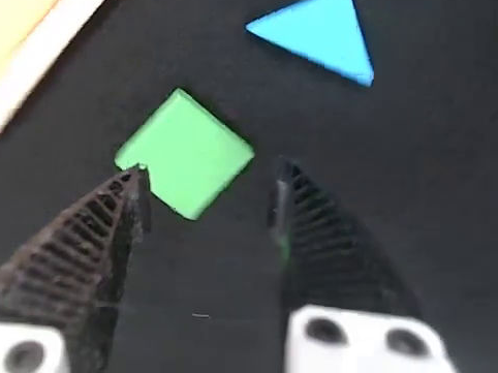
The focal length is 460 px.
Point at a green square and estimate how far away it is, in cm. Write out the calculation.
Pixel: (184, 150)
Endpoints: (144, 123), (224, 188)
Apparent size = sqrt((224 - 144)^2 + (188 - 123)^2) = 103 px
Physical size: about 3.8 cm
Distance = focal length * physical size / apparent size = 460 * 3.8 / 103 = 17.0 cm
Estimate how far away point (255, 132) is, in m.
0.175
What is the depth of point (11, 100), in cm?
16.2
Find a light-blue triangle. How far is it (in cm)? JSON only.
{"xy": [321, 32], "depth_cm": 15.6}
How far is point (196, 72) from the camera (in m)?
0.165
